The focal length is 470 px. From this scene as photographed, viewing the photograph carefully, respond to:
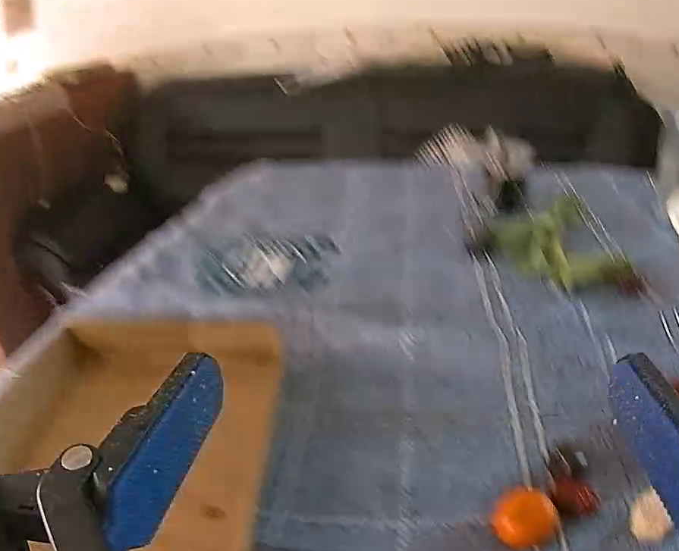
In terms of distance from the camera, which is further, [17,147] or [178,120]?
[178,120]

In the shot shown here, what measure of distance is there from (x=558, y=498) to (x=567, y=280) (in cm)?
24.4

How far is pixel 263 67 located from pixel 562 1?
3.649 ft

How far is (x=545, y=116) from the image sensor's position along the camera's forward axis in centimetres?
124.0

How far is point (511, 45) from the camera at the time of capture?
135.6 cm

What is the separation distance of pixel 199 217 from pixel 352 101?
2.974 feet

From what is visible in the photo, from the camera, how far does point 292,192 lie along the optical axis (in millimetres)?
676

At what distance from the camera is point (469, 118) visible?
129.5cm

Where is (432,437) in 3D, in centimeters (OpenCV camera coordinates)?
(5.6, 10.5, 28.4)

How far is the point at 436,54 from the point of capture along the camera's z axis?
141.7 cm

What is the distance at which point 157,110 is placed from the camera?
5.177 ft

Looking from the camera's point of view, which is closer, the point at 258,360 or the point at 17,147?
the point at 258,360

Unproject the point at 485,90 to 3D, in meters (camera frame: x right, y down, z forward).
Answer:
(0.430, -0.553, 1.269)

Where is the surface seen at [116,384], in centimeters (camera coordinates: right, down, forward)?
(-18.0, 9.0, 33.7)

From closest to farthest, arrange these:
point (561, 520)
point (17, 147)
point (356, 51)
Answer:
1. point (561, 520)
2. point (17, 147)
3. point (356, 51)

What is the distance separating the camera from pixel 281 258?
20.18 inches

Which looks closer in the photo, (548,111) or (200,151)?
(548,111)

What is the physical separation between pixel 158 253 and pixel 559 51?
4.722 ft

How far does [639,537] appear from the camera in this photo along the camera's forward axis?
0.19 meters

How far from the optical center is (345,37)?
1.50m

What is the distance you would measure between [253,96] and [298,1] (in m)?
0.41

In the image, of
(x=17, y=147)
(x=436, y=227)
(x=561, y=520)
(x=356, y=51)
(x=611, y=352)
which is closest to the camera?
(x=561, y=520)

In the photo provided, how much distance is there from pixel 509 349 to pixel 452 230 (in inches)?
8.80
